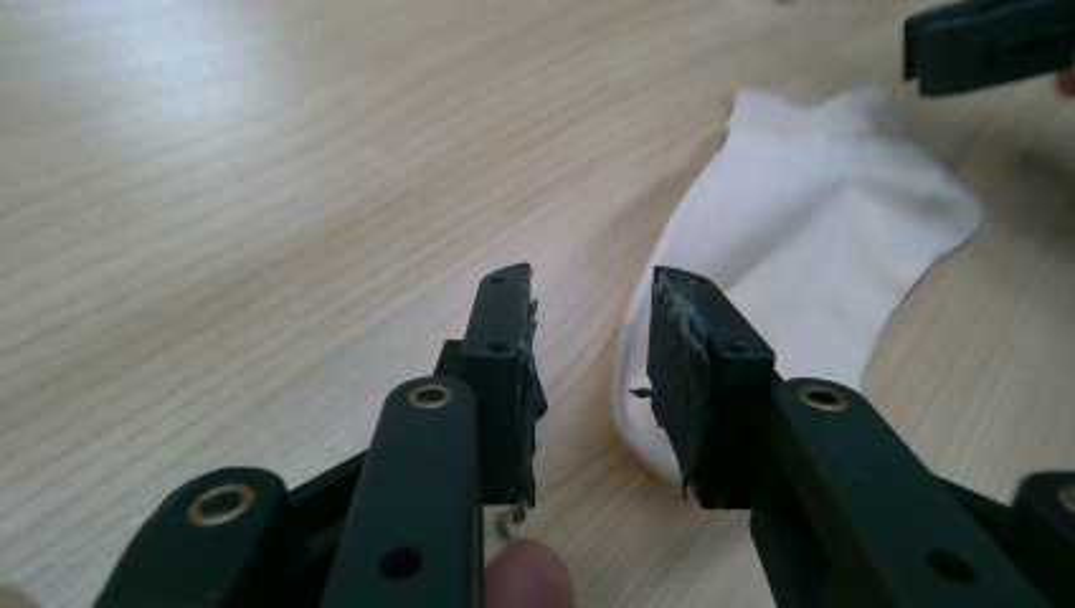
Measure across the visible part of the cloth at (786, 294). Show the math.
Physical size: about 7.1 cm
Endpoints: (676, 212), (869, 356)
Size in pixels = sqrt((869 - 676)^2 + (356 - 212)^2) = 241 px
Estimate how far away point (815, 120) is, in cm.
21.8
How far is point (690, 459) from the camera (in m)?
0.08
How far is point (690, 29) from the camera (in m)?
0.24
